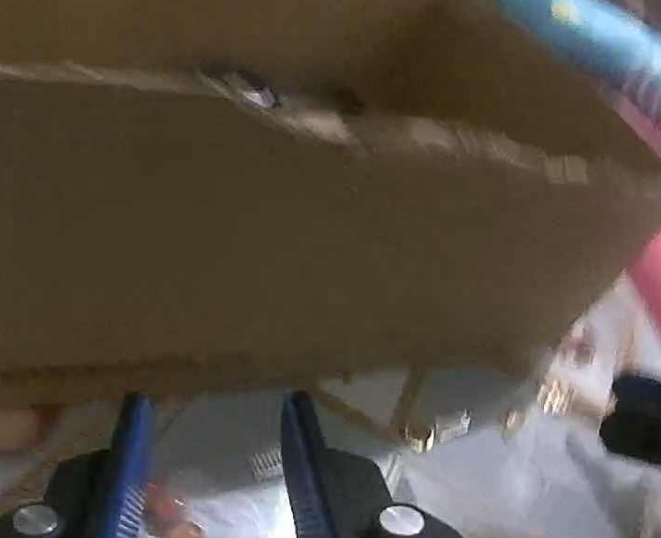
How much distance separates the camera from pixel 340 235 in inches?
5.76

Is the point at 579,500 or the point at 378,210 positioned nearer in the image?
the point at 378,210

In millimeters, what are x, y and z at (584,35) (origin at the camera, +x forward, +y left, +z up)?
(735, -385, 331)

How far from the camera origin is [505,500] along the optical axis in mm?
205

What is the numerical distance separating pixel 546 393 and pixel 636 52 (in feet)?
2.172

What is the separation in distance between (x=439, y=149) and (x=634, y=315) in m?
0.279

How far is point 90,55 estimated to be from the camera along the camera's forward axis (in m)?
0.284

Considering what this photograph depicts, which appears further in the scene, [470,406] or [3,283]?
[470,406]

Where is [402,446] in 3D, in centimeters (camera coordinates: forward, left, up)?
(20.3, -2.8, -6.4)

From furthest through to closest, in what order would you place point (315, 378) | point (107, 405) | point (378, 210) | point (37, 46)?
point (37, 46), point (315, 378), point (107, 405), point (378, 210)

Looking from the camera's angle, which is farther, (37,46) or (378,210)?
(37,46)

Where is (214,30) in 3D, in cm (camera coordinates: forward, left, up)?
(31.0, 6.2, 13.9)

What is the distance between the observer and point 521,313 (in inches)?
9.46

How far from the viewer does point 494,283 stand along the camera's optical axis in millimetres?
205

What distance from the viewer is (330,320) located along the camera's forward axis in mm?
178

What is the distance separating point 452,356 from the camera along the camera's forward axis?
0.803 feet

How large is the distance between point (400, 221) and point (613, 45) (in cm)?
75.3

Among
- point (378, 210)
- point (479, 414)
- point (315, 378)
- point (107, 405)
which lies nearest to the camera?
point (378, 210)

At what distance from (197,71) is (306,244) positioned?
219 millimetres

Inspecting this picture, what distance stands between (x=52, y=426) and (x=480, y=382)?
6.93 inches

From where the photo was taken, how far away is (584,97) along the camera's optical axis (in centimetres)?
28.1

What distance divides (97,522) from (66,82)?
0.232 feet

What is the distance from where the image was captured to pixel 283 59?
34.5 centimetres
